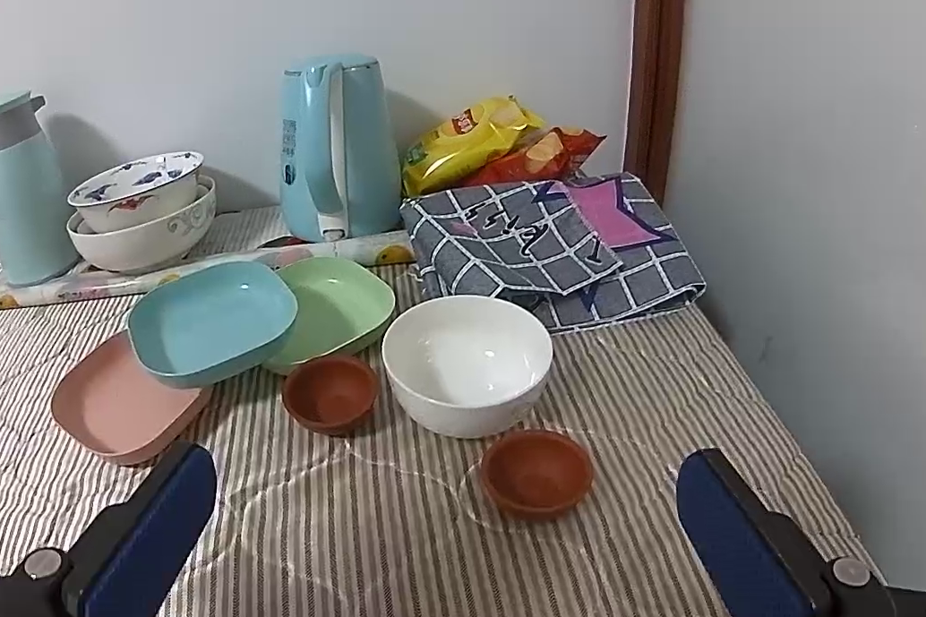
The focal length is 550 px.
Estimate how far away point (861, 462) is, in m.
0.407
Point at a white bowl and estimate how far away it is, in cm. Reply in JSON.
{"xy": [467, 364], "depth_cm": 43.5}
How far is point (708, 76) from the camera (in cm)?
60.5
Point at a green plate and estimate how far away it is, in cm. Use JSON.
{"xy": [342, 299], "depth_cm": 53.8}
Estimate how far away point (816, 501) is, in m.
0.325
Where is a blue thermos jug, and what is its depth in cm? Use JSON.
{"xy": [337, 137], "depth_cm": 53.8}
